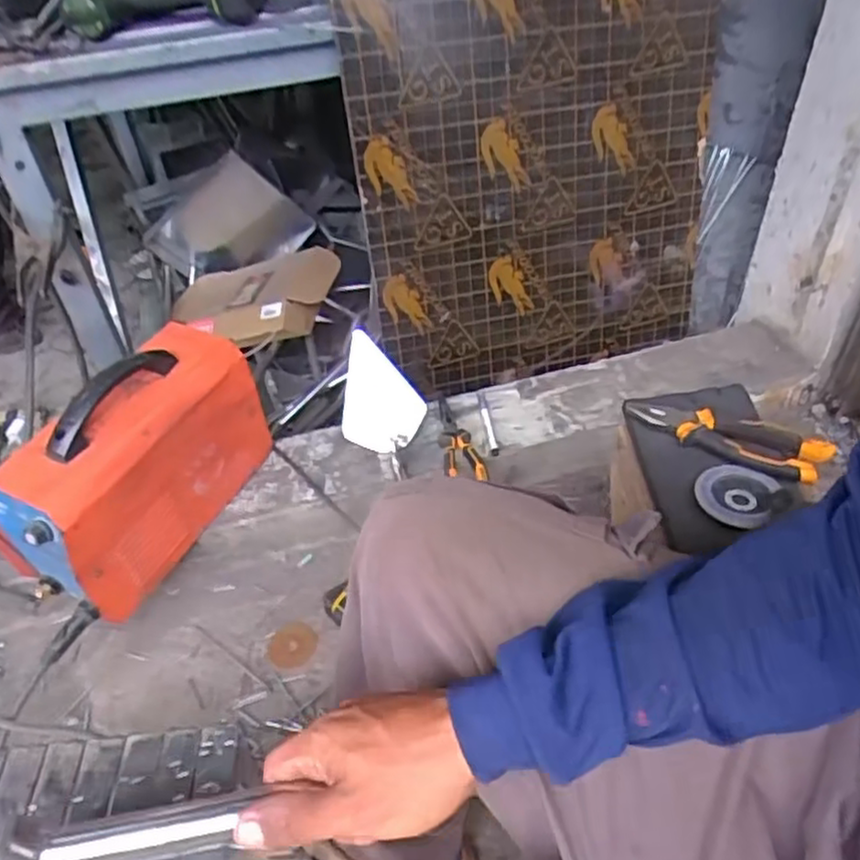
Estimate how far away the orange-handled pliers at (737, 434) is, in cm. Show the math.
Edge pixels: (626, 403), (825, 463)
Real size across the view ≈ 20.8 cm
Size in the image = √((825 − 626)² + (463 − 403)²) = 208 px
Focal length ≈ 710 px
Depth = focal length × real size ÷ size in the image = 710 × 20.8 ÷ 208 = 71.0 cm
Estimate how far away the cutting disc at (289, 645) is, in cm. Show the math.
Edge pixels: (267, 645), (317, 645)
Real size across the view ≈ 6.7 cm
Size in the image = 317 − 267 = 50 px
Depth = focal length × real size ÷ size in the image = 710 × 6.7 ÷ 50 = 95.1 cm
